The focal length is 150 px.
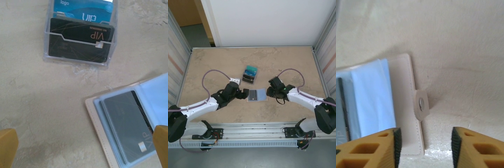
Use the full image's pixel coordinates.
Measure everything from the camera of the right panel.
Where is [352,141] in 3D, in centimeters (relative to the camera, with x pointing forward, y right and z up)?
(7.4, -3.3, -2.9)

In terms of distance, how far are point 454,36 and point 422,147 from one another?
0.377ft

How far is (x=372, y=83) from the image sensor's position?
0.162 meters

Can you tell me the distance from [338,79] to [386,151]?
13.3cm

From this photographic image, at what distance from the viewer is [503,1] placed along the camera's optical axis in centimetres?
12.1

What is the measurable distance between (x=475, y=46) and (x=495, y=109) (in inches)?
2.34

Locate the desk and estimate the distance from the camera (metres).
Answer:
(486, 49), 0.127 metres

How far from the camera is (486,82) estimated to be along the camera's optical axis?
128mm

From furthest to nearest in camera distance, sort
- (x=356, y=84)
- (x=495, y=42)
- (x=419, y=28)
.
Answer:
(x=356, y=84)
(x=419, y=28)
(x=495, y=42)

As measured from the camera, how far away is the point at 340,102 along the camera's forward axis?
0.551 ft

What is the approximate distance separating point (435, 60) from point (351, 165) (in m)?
0.108

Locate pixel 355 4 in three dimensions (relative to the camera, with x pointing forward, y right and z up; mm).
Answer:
(171, -75, 93)

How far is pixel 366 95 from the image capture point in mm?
166

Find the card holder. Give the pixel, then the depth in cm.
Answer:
(371, 93), 16.4 cm

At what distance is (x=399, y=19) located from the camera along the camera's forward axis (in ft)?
0.503

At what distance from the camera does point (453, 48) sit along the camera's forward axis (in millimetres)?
136

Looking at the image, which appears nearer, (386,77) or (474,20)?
(474,20)

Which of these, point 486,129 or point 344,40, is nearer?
point 486,129

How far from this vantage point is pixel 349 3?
6.84 inches
